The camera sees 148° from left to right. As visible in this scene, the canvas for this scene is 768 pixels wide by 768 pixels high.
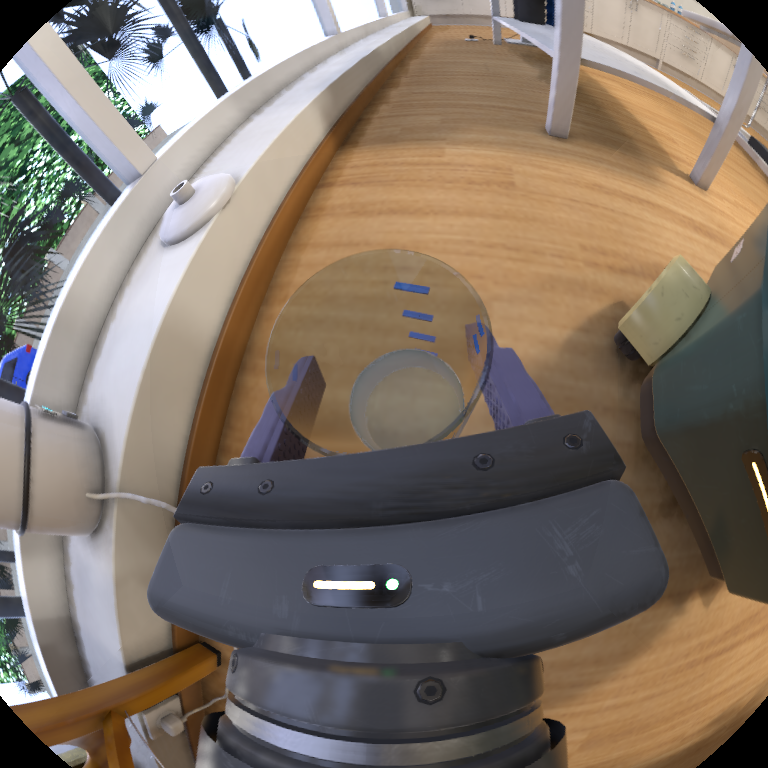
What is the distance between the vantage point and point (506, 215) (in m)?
0.39

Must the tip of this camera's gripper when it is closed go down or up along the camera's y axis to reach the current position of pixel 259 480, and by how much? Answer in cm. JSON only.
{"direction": "down", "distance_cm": 3.9}

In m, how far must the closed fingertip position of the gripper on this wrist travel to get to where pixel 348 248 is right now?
0.34

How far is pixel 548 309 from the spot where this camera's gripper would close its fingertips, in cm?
28.8

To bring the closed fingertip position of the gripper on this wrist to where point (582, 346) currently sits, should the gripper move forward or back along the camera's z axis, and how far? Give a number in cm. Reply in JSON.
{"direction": "forward", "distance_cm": 16.0}

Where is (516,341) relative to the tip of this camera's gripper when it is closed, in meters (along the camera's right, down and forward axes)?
(0.155, -0.037, 0.179)

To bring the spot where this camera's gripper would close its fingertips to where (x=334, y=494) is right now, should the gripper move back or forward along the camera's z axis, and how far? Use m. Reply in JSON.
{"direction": "back", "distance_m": 0.092}

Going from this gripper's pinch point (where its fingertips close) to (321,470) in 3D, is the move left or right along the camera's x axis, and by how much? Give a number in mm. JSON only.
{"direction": "left", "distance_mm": 18}

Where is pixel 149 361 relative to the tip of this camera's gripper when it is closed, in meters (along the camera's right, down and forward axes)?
(-0.260, -0.010, 0.103)

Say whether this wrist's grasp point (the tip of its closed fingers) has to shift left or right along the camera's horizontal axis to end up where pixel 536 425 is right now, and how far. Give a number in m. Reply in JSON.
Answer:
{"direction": "right", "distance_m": 0.031}

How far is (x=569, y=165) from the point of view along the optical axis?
16.14 inches

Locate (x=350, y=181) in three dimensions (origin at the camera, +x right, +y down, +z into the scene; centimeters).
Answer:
(-6.5, -39.5, 48.7)

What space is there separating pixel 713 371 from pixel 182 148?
2.553 feet

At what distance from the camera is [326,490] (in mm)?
61

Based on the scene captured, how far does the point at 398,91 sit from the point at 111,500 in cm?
121.8

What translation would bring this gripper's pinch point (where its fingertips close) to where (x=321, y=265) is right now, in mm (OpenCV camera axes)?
(-100, -167, 274)

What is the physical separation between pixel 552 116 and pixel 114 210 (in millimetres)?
873

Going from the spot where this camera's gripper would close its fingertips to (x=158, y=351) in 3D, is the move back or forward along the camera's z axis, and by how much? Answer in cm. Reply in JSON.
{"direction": "forward", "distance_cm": 11.4}

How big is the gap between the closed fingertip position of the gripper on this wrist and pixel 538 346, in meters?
0.25

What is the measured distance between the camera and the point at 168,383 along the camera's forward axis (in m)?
0.29
